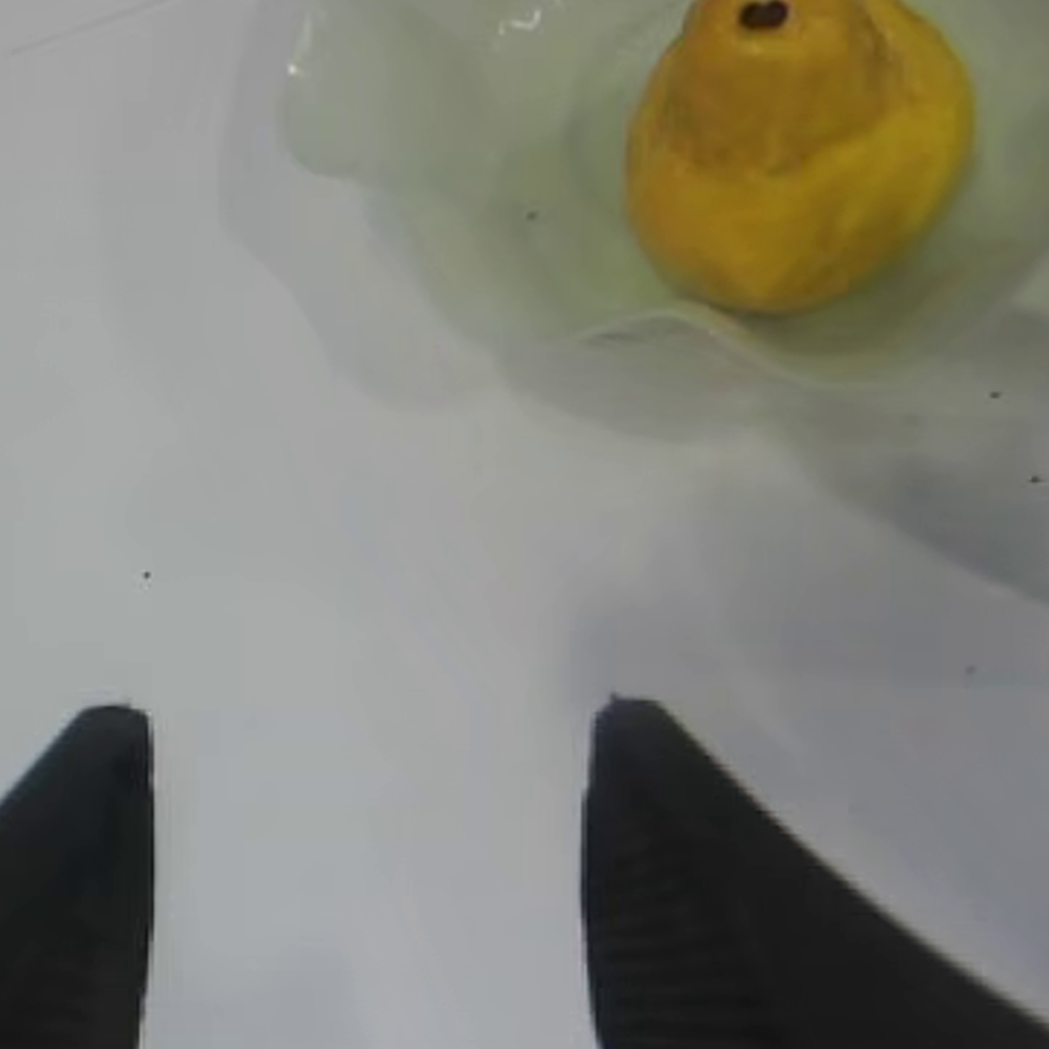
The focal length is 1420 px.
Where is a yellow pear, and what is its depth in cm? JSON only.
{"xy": [806, 120], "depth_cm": 28.0}
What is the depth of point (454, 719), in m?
0.306
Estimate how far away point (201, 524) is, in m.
0.345
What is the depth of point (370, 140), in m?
0.338
